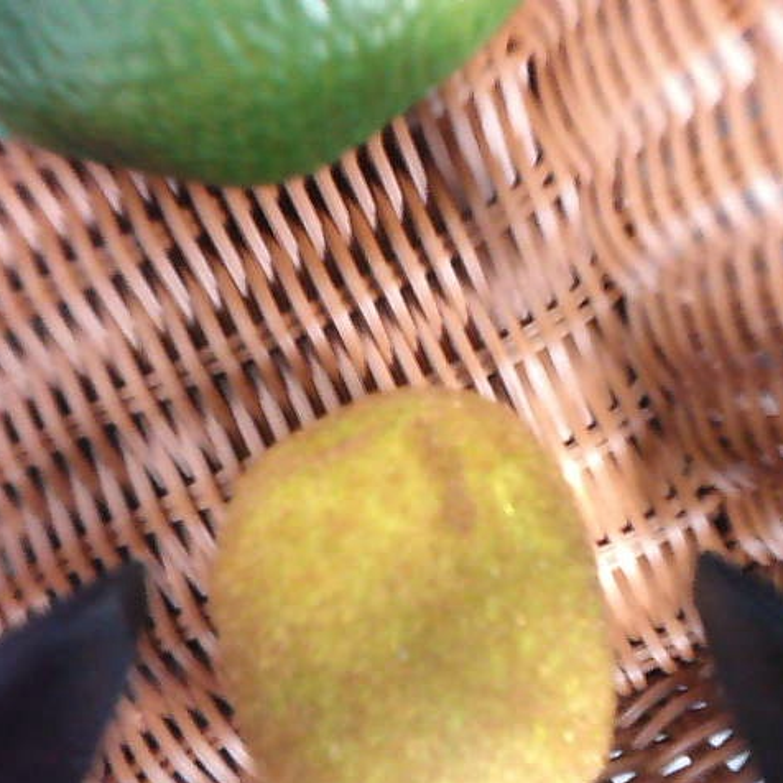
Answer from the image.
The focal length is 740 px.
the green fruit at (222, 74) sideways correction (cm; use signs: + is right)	-2.5
